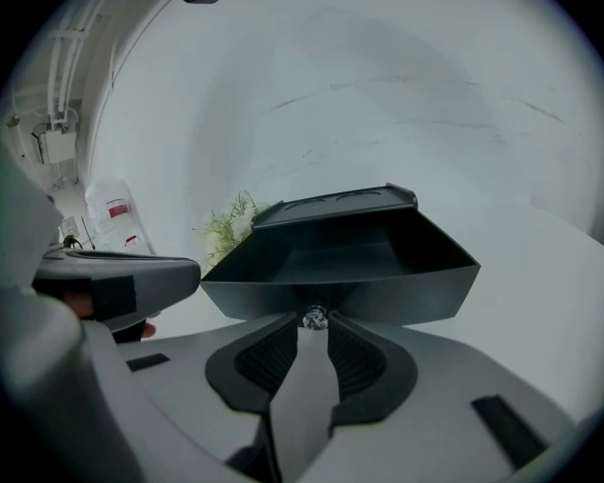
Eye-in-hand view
The depth of the point at <344, 285> is 104 mm.
Out of the point at <367, 166> and the point at <201, 181>, the one further from the camera is the point at <201, 181>.
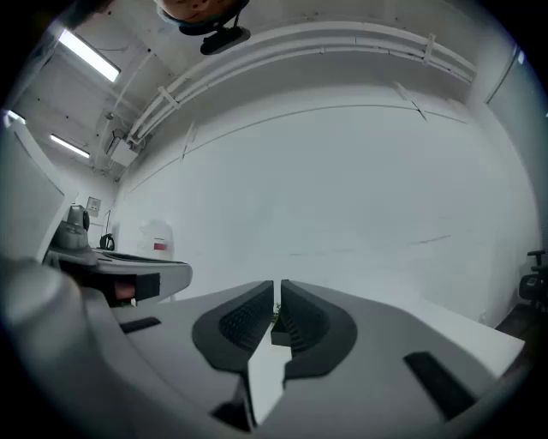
The depth of the point at <282, 177> is 768 mm.
Out of the point at <174, 216> and the point at <311, 208>, the one further from the camera is the point at <174, 216>.
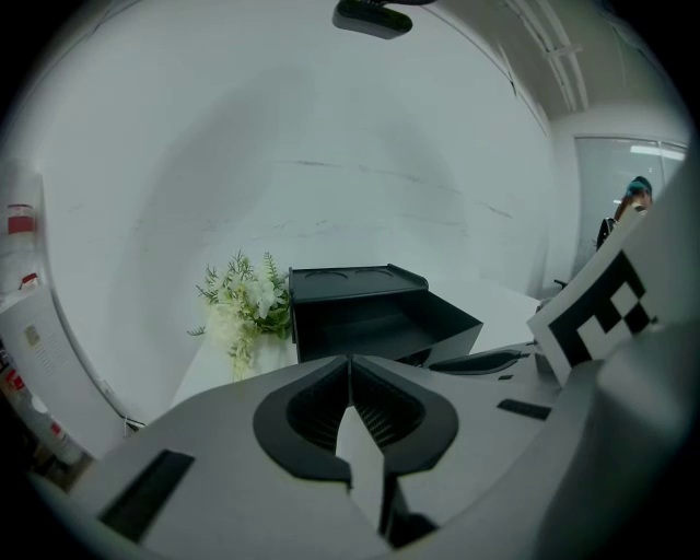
The depth of the point at <287, 354> is 214 mm.
Out of the point at <432, 313> and the point at <334, 164>, the one further from the camera is the point at <334, 164>.
